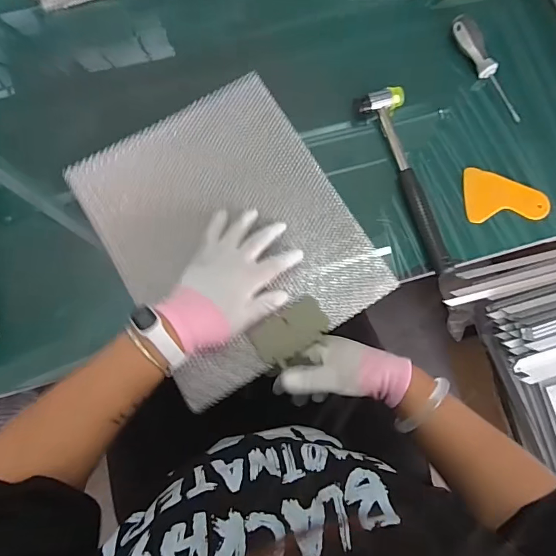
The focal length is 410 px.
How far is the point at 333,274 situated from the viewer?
19.02 inches

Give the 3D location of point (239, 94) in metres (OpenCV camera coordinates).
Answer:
(-0.049, -0.235, 0.520)

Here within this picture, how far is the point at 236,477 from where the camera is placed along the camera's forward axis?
0.32 metres

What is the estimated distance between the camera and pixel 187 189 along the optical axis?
0.50 metres

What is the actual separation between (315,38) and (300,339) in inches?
20.43

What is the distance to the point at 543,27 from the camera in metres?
0.60

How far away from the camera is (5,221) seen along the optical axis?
53.3 centimetres

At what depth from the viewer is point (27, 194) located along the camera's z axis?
2.564 feet

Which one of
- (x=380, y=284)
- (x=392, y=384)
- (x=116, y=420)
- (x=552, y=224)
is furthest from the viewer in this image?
(x=552, y=224)

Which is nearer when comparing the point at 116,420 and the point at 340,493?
the point at 340,493

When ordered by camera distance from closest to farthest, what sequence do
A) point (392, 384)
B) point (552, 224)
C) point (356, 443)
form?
point (392, 384) → point (356, 443) → point (552, 224)

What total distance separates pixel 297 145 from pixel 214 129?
0.11m

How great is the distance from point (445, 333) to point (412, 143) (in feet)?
1.81

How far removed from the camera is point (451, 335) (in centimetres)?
117.0

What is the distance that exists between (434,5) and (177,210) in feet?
1.58

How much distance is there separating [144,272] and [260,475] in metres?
0.27

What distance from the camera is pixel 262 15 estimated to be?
0.64 meters

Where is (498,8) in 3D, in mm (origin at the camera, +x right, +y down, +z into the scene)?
(354, -432, 650)

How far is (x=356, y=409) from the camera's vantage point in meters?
0.53

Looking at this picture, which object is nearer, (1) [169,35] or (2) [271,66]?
(2) [271,66]

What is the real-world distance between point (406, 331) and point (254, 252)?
0.82 meters

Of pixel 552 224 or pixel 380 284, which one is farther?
pixel 552 224

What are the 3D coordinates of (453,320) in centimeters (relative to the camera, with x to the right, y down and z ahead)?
(50.8, 12.3, 117.1)
